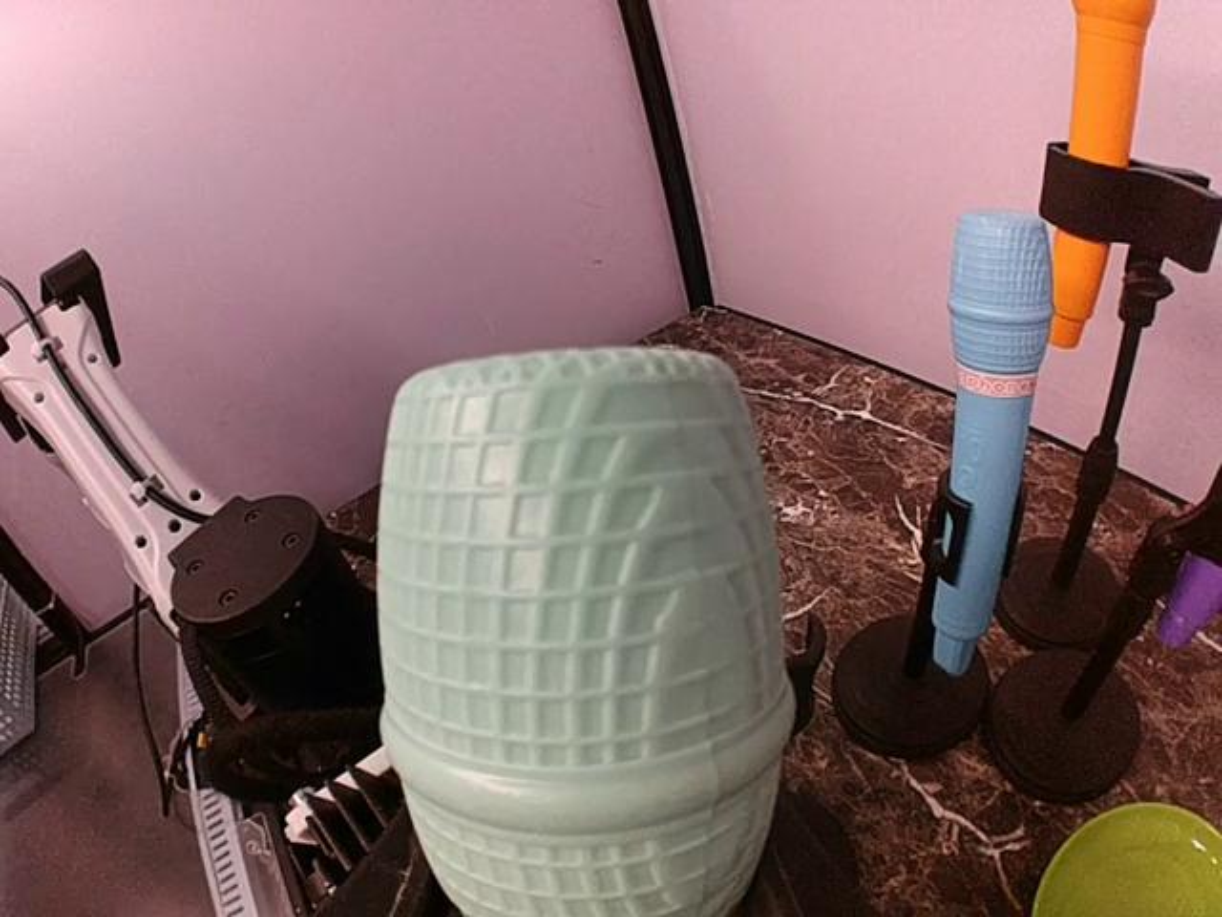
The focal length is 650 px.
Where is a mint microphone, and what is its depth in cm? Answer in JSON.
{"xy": [587, 715], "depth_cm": 5.3}
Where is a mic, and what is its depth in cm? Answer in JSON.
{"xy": [999, 304], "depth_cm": 20.6}
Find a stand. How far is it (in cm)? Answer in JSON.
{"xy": [1131, 218], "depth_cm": 22.9}
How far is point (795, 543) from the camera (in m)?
0.53
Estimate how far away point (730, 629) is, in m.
0.06
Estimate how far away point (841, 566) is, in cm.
50.0
